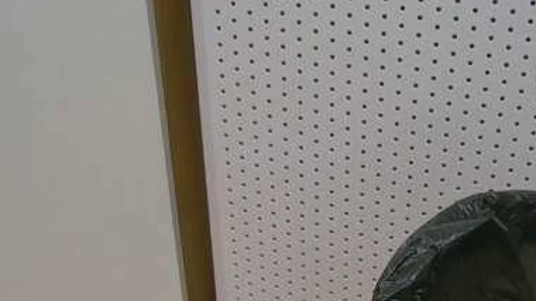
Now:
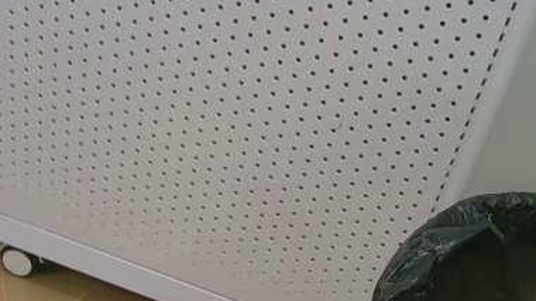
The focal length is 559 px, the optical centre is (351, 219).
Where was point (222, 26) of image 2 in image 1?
[452, 133]
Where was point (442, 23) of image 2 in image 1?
out of view
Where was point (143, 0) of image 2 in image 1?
[371, 129]
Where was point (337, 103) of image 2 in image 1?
out of view
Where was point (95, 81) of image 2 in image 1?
[328, 212]
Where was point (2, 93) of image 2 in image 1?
[237, 244]
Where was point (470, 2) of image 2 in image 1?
out of view
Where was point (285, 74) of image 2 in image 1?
[522, 161]
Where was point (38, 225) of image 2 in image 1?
out of view
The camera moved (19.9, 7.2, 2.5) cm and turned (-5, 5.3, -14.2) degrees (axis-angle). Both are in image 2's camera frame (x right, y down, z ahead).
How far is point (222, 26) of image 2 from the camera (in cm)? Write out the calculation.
In image 1: (452, 133)
Lens distortion: small
Without the rotation = (452, 133) rotated by (5, -5.3, 14.2) degrees = (425, 106)
Shift in x = 425 - 222 = 203 px
Pixels from centre = 425 - 351 = 74 px
Depth = (focal length * move right - pixels from centre * move ahead) / shift = (559 * 19.9 - 74 * 2.5) / 203 = (11124.1 - 185) / 203 = 10939.1 / 203 = 53.9 cm
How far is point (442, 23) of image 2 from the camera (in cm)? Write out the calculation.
In image 1: out of view, so can't triangulate
Depth by eye ~ 49.7 cm
